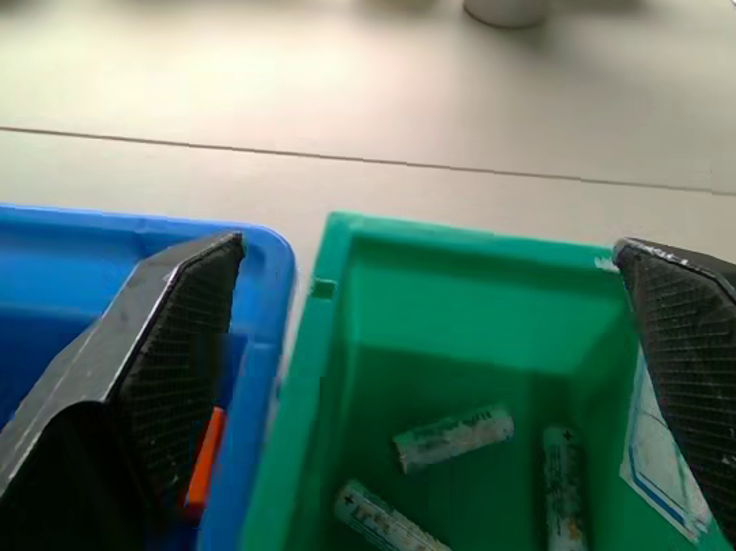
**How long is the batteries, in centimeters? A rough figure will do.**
5

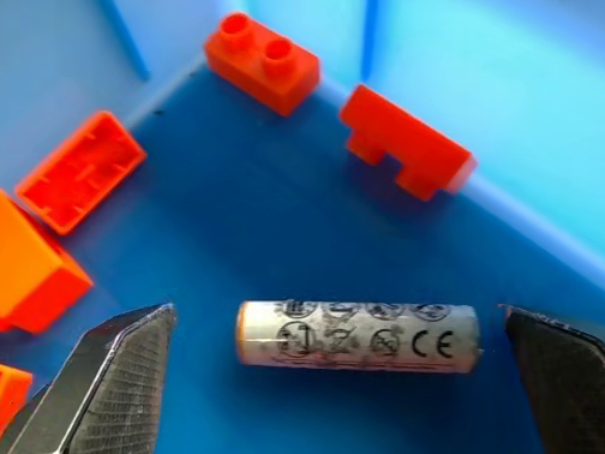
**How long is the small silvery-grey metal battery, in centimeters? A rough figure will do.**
5

